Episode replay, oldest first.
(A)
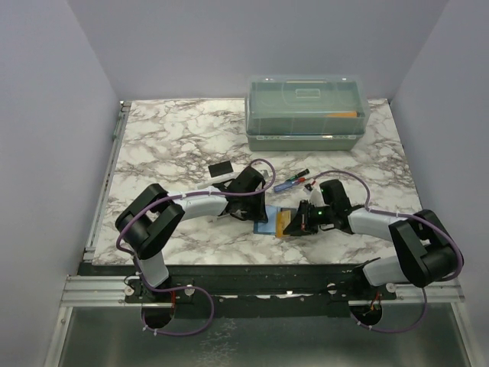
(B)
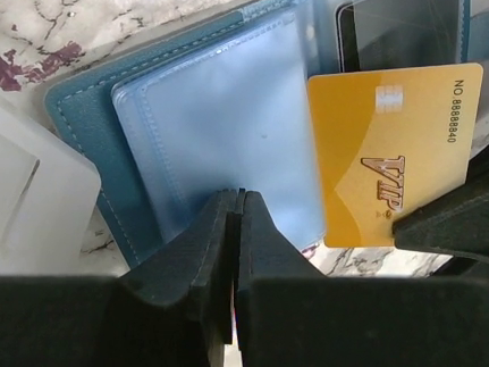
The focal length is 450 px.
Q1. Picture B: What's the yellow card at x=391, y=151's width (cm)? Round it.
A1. 5

